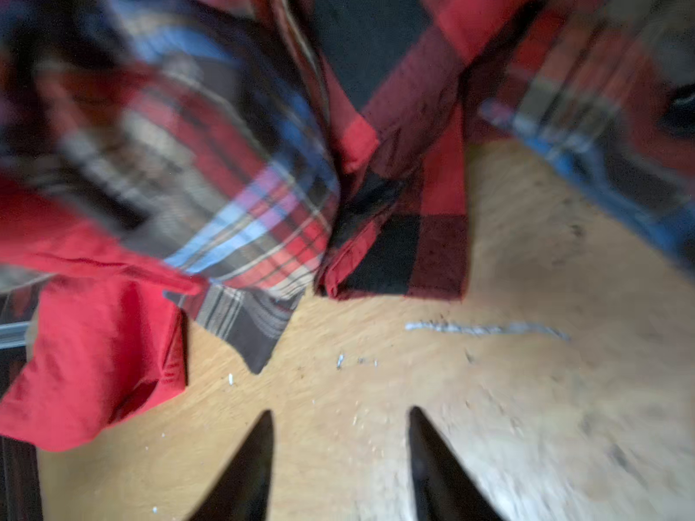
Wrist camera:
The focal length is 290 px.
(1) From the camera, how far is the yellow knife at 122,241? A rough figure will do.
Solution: I don't see the yellow knife anywhere in the frame.
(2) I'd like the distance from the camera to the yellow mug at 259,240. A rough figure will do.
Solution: No yellow mug in view, so I can't say.
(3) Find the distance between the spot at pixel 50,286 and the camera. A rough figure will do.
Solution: About 23 cm from the camera.
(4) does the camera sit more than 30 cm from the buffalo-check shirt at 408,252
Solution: No
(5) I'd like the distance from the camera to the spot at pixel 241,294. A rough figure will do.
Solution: About 19 cm.
